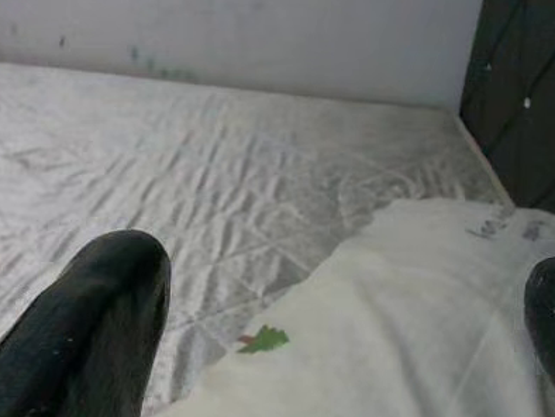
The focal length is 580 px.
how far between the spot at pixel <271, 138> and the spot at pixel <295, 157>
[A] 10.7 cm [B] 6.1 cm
A
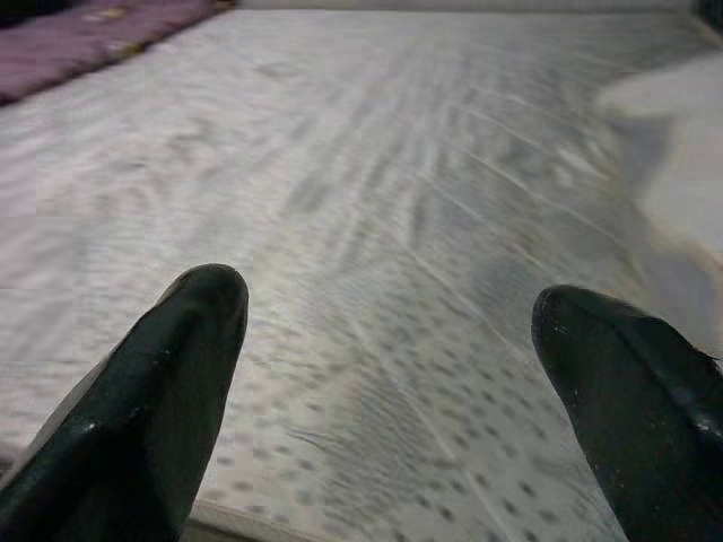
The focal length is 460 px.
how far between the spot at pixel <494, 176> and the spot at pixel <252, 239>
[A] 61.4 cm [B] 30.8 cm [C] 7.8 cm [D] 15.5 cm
B
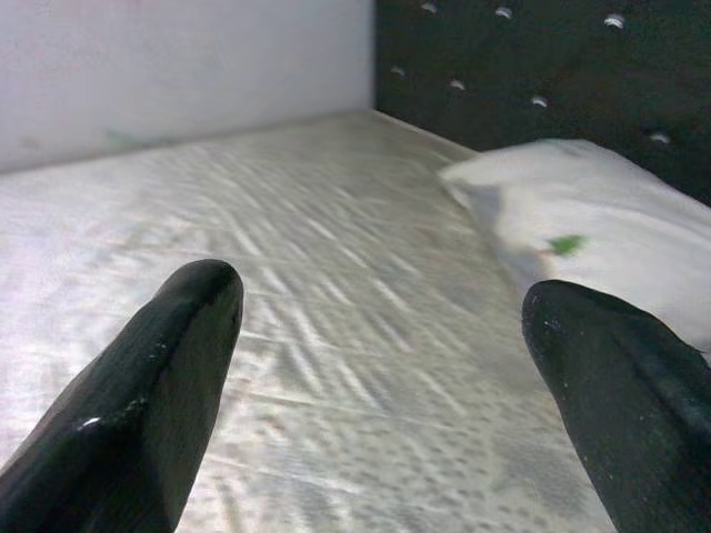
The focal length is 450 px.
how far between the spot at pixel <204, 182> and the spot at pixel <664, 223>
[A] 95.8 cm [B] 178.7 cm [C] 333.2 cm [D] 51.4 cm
A
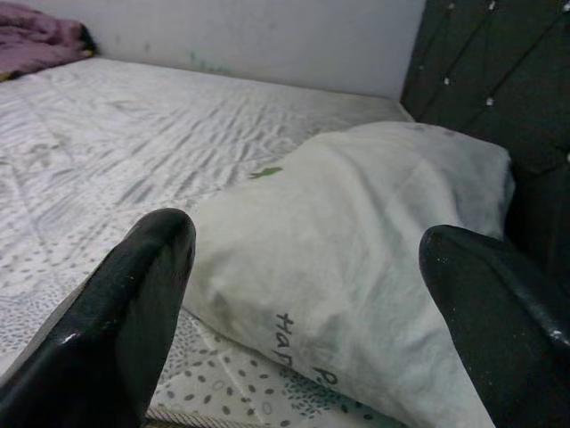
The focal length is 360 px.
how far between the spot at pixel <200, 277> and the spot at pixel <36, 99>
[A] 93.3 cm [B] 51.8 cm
A
